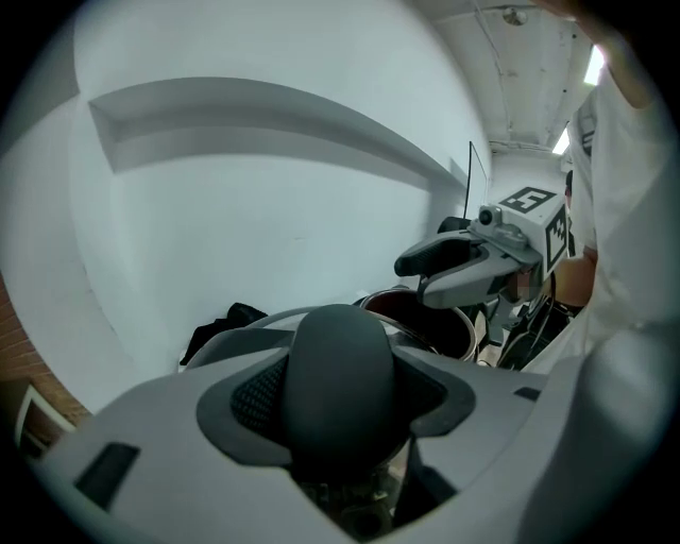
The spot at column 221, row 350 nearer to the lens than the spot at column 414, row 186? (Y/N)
Y.

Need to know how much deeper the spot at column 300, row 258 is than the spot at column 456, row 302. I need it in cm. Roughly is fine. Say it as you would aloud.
Fifty-one centimetres.

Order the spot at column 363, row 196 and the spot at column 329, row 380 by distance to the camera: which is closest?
The spot at column 329, row 380.

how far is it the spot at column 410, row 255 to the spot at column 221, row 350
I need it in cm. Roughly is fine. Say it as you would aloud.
Twenty-one centimetres.

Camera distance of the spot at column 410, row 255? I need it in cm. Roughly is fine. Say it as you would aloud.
Seventeen centimetres.

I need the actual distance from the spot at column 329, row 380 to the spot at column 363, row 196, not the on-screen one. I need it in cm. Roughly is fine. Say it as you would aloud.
Seventy-six centimetres.

